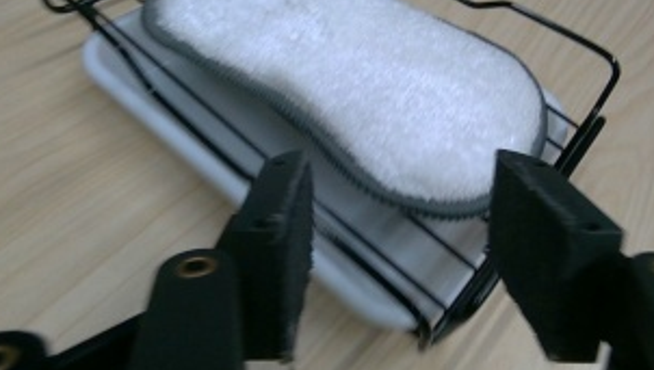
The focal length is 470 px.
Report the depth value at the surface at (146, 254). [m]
0.179 m.
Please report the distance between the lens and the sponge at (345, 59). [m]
The sponge at (345, 59) sits about 0.169 m away.
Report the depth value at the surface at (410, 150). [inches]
The depth is 6.0 in.
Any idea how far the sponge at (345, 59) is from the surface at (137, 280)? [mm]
Best guess: 109 mm.
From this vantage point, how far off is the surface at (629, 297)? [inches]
Roughly 2.5 in from the viewpoint.
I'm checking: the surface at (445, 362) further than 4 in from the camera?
yes
